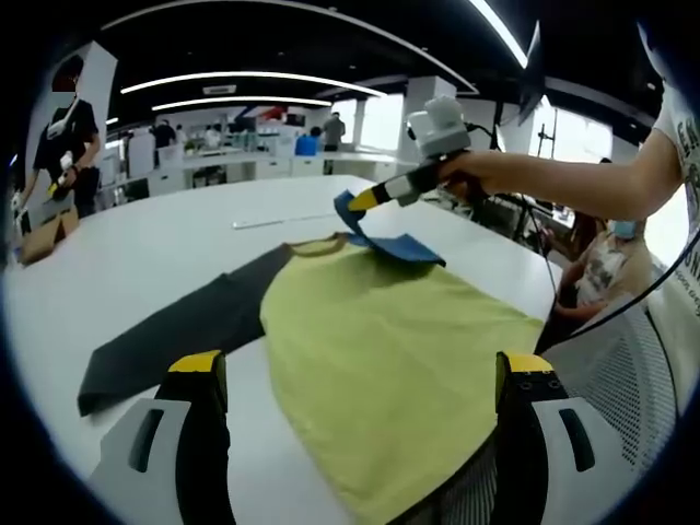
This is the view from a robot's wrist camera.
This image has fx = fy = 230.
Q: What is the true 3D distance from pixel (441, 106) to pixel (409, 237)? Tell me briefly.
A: Best guess: 0.324 metres.
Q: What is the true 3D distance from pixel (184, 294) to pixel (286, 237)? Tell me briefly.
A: Best guess: 0.255 metres.
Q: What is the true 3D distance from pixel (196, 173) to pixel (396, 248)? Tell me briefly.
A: Best guess: 4.984 metres.
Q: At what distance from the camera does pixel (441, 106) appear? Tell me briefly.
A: Somewhere near 0.229 metres.
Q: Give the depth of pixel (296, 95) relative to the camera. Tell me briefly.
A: Around 5.083 metres.
